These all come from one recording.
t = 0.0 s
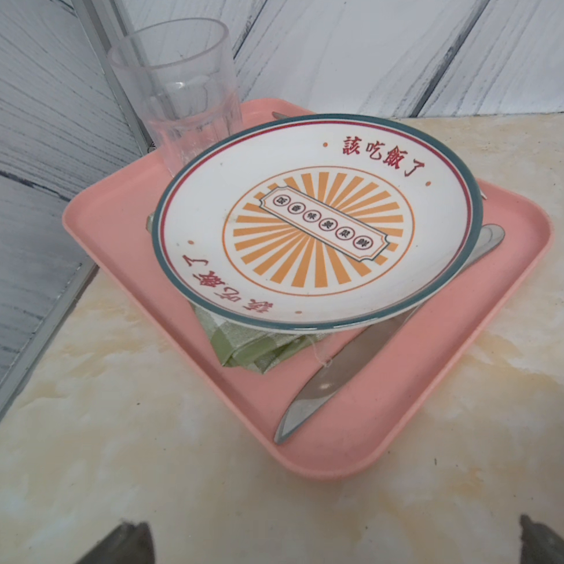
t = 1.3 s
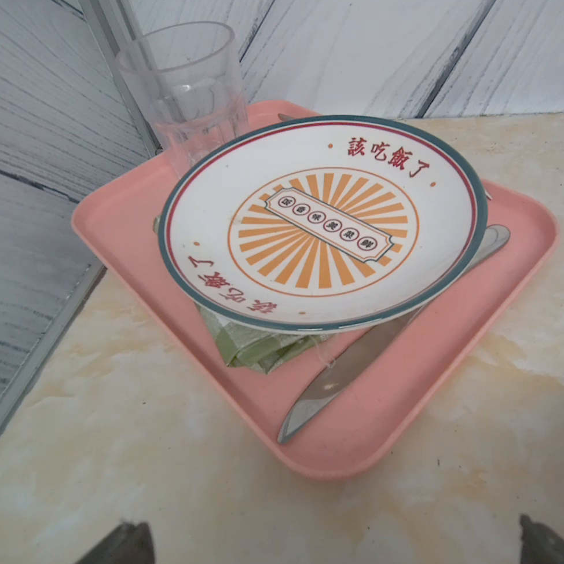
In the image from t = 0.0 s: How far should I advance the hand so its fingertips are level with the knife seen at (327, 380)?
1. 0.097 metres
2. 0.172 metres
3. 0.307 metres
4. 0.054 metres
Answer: 1. 0.097 metres
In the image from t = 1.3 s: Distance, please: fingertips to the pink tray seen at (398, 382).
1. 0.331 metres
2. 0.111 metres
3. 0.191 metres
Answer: 2. 0.111 metres
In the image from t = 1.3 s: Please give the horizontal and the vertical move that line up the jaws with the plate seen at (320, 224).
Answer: 0.004 metres right, then 0.019 metres up.
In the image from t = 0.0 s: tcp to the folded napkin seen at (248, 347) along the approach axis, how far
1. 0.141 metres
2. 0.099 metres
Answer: 2. 0.099 metres
